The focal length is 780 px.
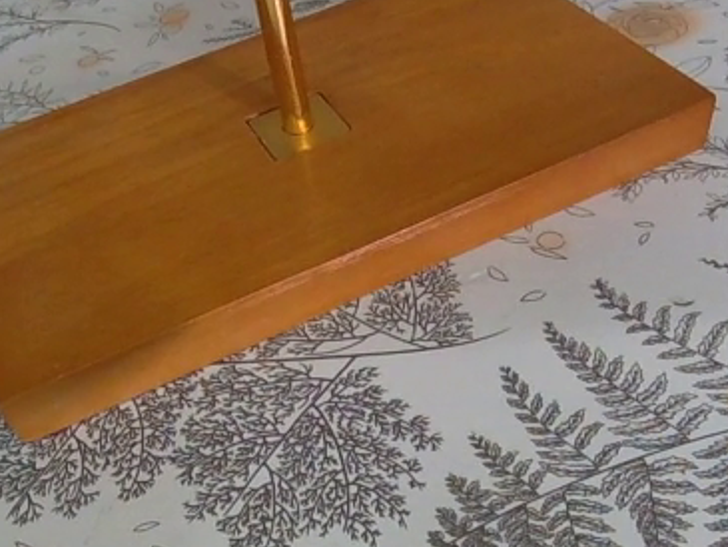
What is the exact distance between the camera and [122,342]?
0.190 meters

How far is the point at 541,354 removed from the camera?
19.5cm

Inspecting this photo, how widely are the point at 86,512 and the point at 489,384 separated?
10.2 centimetres

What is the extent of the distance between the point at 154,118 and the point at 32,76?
0.102m

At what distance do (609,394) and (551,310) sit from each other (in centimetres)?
2.9

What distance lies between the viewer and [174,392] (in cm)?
19.9

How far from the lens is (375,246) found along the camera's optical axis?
207mm

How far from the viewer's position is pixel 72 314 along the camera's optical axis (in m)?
0.198

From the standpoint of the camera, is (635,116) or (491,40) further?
(491,40)

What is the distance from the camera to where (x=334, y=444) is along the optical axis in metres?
0.183

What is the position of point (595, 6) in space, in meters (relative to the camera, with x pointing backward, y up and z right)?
(-0.305, 0.099, 0.086)

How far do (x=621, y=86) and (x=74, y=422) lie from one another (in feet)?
0.601

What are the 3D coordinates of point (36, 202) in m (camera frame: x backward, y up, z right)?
(-0.233, 0.022, -0.100)

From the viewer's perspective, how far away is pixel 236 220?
218mm

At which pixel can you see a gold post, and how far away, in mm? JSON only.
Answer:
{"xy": [270, 6], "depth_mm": 215}

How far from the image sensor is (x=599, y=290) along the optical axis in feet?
0.682

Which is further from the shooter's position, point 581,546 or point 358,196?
point 358,196

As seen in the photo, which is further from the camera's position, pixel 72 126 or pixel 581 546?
pixel 72 126
